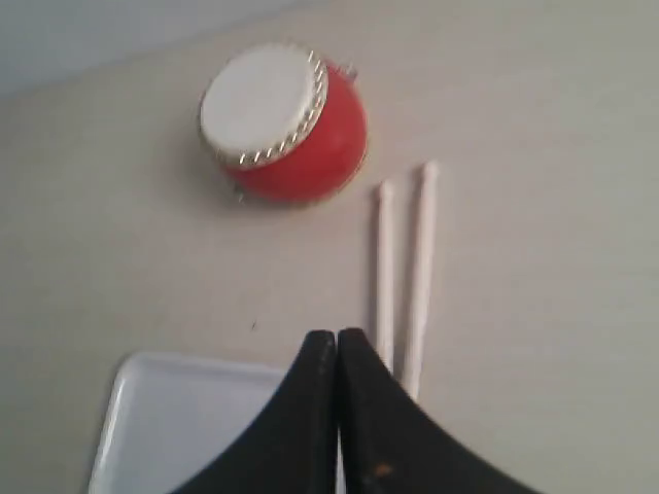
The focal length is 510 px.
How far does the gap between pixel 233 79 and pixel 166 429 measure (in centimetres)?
31.4

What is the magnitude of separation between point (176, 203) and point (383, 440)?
1.697 ft

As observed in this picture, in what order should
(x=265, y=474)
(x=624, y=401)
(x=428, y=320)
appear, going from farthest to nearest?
1. (x=428, y=320)
2. (x=624, y=401)
3. (x=265, y=474)

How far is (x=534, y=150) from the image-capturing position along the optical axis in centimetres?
39.5

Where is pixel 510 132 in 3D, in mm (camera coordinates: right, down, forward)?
(147, -77, 410)

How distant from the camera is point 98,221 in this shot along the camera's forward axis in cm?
60.5

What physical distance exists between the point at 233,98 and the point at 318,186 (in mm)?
102

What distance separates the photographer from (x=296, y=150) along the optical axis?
0.390 metres

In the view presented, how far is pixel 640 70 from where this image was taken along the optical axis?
38.2cm

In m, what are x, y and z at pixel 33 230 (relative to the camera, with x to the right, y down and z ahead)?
(-0.377, 0.003, 0.656)

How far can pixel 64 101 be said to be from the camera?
2.394 ft

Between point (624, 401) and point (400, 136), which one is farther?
point (400, 136)

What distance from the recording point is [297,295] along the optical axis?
446 millimetres

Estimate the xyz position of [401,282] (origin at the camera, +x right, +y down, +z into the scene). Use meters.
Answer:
(0.059, 0.044, 0.405)

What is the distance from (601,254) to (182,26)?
0.525 m

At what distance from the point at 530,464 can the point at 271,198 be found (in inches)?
11.03

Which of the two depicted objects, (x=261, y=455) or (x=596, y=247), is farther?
(x=596, y=247)

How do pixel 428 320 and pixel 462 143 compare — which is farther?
pixel 462 143

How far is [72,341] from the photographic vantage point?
0.554 meters

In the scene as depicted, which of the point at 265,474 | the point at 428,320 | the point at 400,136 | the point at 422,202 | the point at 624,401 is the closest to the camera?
the point at 265,474

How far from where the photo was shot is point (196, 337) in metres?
0.481

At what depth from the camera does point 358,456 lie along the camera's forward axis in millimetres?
72

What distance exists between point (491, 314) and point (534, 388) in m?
0.055
